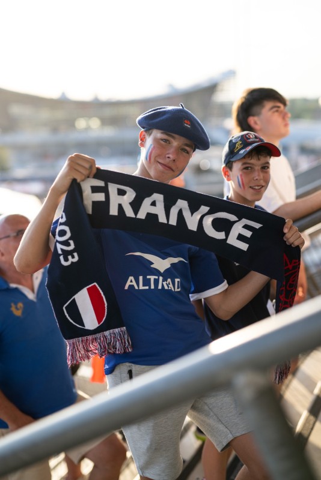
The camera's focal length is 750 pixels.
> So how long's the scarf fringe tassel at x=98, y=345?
It comes to about 7.1 inches.
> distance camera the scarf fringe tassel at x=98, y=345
Estimated at 83.1 inches.
